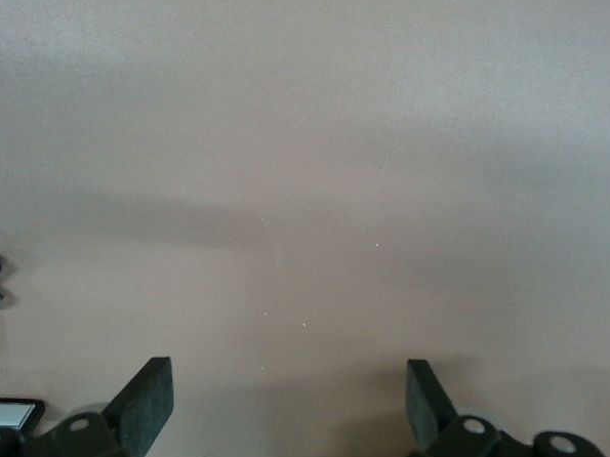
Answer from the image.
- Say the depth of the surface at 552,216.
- 32.9 centimetres
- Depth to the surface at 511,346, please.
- 37.3 centimetres
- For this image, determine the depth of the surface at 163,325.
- 34.4 centimetres
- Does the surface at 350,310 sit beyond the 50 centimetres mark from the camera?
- no
